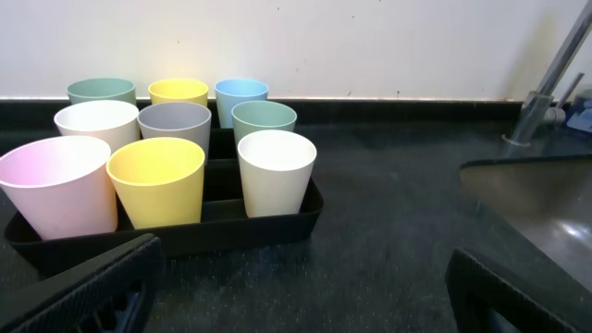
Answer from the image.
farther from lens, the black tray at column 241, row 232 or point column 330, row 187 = point column 330, row 187
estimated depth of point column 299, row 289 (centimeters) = 26
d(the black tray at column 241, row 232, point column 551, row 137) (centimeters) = 69
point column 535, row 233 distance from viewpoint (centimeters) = 36
